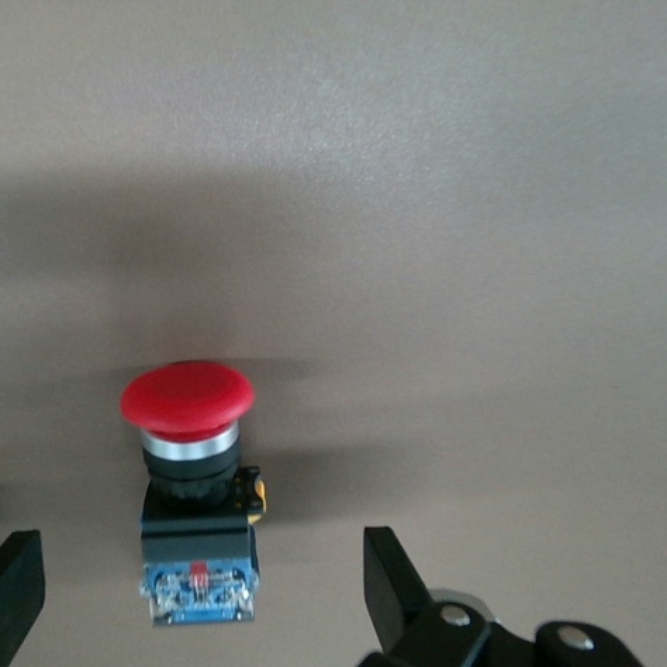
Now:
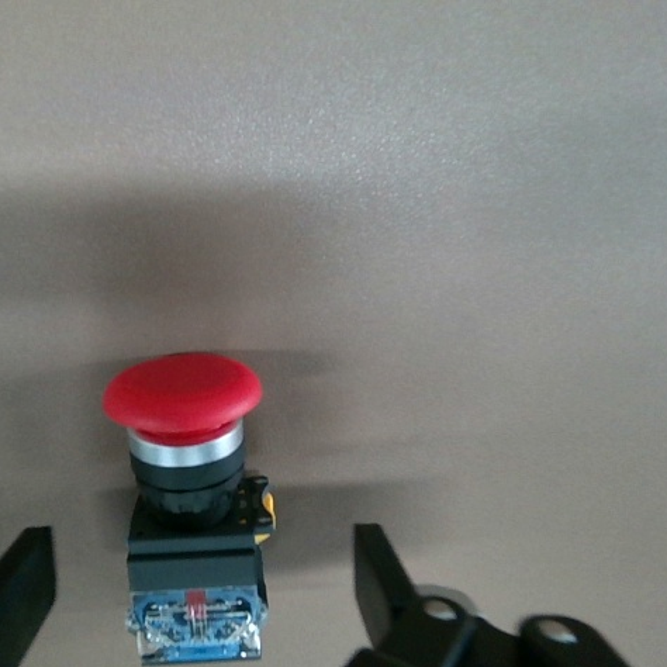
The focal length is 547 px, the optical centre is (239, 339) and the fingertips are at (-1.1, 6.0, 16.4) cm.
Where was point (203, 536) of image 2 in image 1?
[205, 518]
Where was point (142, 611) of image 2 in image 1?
[154, 580]
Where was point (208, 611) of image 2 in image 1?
[209, 580]
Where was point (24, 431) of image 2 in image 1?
[50, 427]
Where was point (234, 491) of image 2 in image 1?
[231, 480]
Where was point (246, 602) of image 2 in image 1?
[241, 573]
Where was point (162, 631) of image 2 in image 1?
[170, 597]
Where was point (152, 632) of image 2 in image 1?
[162, 598]
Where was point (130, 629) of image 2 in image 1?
[143, 596]
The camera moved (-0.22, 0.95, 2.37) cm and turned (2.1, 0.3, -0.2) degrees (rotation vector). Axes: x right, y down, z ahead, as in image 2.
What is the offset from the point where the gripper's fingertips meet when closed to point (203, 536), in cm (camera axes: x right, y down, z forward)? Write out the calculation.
In image 1: (205, 518)
Lens distortion: small
Without the rotation = (205, 518) rotated by (-2.1, -0.3, 0.2) degrees = (201, 540)
Disparity in y = 540 - 536 = 4 px, too small to triangulate
Depth by eye ~ 14.1 cm
Right of the camera = (x - centre x) * depth / focal length = (203 - 239) * 14.1 / 547 = -0.9 cm
Down from the camera = (y - centre y) * depth / focal length = (536 - 339) * 14.1 / 547 = 5.1 cm
Offset = (right, down, depth) - fingertips = (-0.9, 5.1, 14.1) - (-1.1, 6.0, 16.4) = (0.2, -0.9, -2.3) cm
Between the fingers? maybe
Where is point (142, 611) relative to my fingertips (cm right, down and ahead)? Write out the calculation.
In image 1: (154, 580)
Lens distortion: small
Without the rotation = (154, 580) rotated by (-2.1, -0.3, 0.2) degrees = (149, 604)
Disparity in x = 149 - 142 = 7 px, too small to triangulate
Depth by eye ~ 14.4 cm
Right of the camera = (x - centre x) * depth / focal length = (142 - 239) * 14.4 / 547 = -2.6 cm
Down from the camera = (y - centre y) * depth / focal length = (611 - 339) * 14.4 / 547 = 7.2 cm
Offset = (right, down, depth) - fingertips = (-2.6, 7.2, 14.4) - (-1.1, 6.0, 16.4) = (-1.5, 1.2, -2.0) cm
Between the fingers? yes
